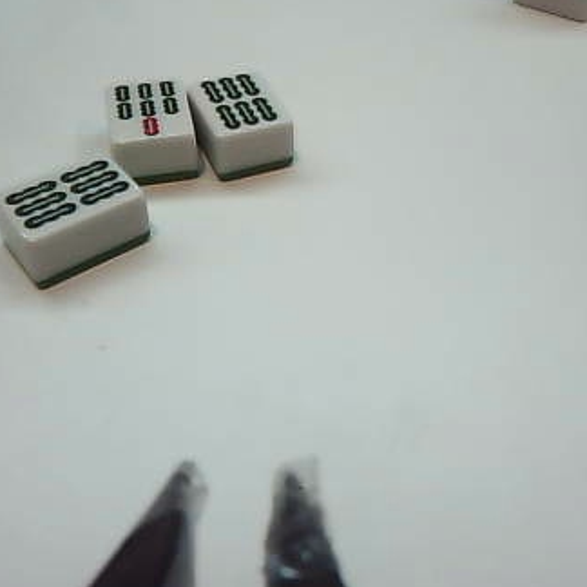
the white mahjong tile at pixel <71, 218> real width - 4.7 centimeters
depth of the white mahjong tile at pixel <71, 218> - 27.7 centimeters
